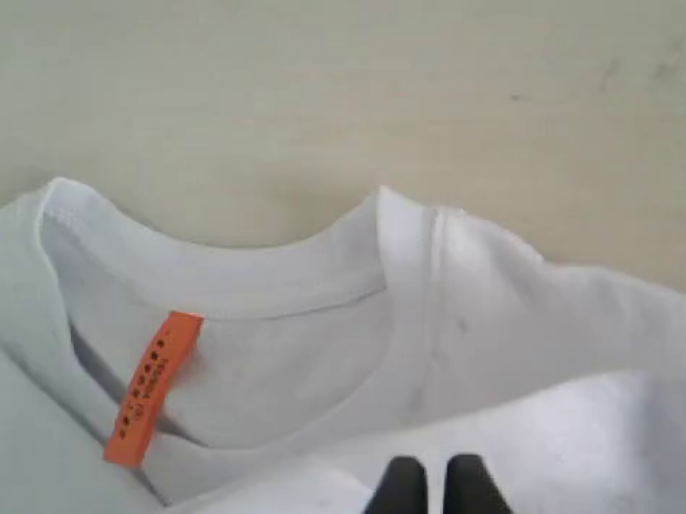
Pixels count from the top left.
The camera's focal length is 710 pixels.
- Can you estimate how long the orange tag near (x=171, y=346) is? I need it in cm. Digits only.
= 5.5
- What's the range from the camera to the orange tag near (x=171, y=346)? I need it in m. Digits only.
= 0.251
